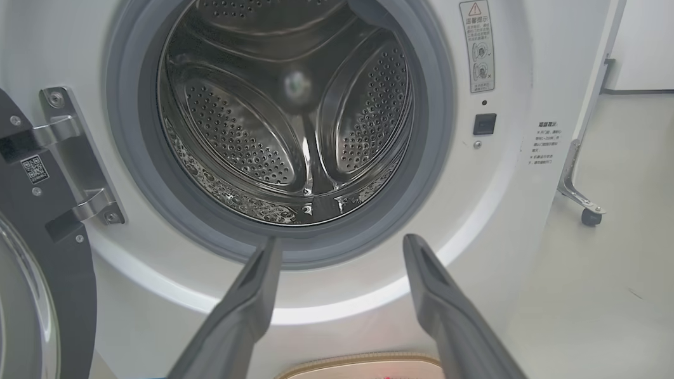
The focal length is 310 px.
point [217, 289] distance to camera (millimeters): 384
point [454, 77] vs point [315, 275] closest: point [454, 77]
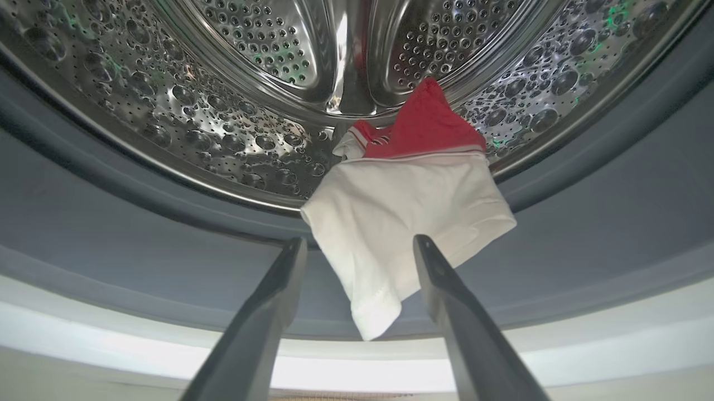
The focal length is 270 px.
point [377, 117] distance to camera (millimeters): 420
